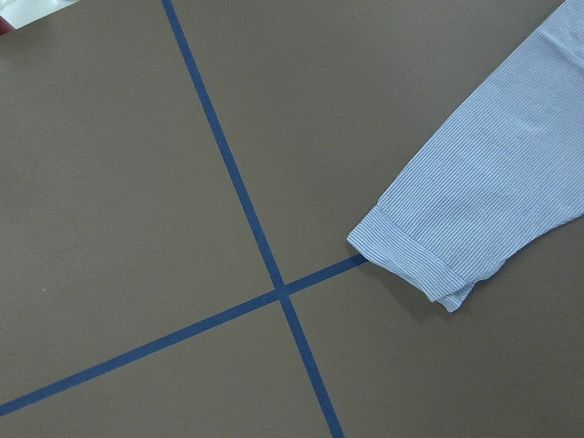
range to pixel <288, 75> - 44.1 cm
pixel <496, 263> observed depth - 37.7 cm
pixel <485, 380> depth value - 36.6 cm
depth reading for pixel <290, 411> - 37.4 cm
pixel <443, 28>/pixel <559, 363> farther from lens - pixel <443, 28>
